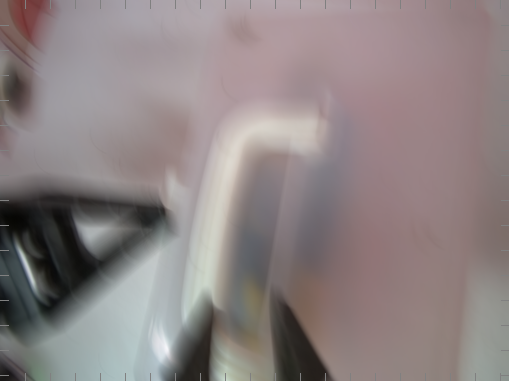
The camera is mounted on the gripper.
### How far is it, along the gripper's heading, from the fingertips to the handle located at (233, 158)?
0.051 metres

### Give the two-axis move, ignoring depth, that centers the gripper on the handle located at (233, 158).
Left by 0.004 metres, up by 0.049 metres

